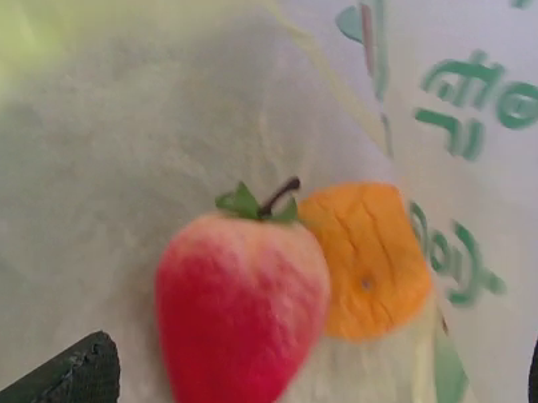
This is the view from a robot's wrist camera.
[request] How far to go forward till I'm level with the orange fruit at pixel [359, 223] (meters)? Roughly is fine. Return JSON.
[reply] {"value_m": 0.09}
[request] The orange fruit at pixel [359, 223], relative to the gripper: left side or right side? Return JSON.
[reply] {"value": "right"}
